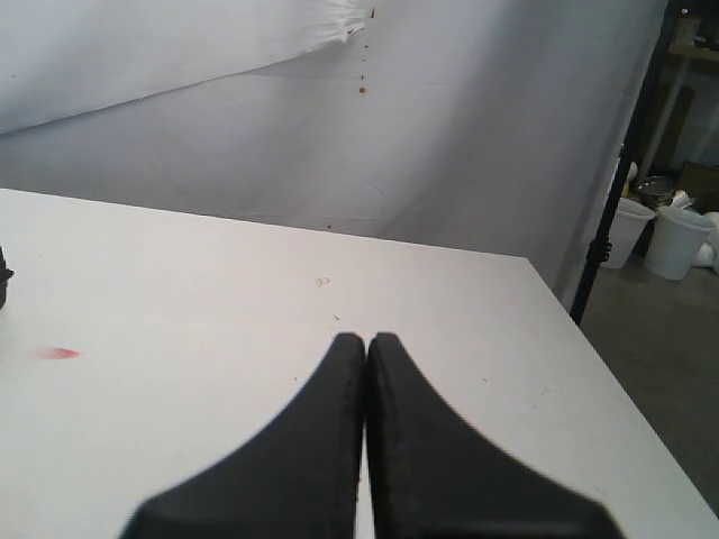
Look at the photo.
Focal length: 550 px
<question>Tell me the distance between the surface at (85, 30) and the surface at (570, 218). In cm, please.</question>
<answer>roughly 87.9 cm</answer>
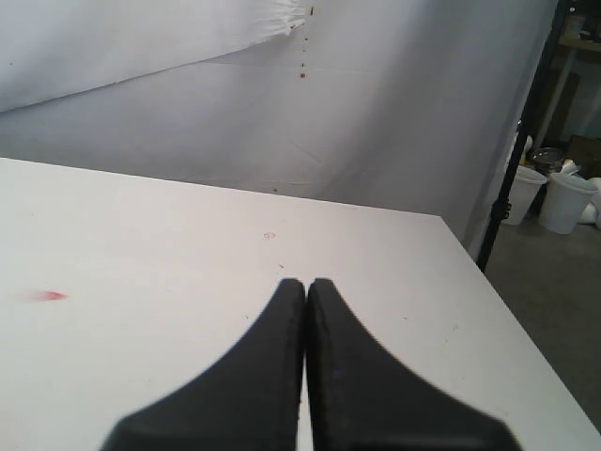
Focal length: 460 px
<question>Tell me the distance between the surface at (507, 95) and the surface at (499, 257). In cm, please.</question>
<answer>roughly 130.2 cm</answer>
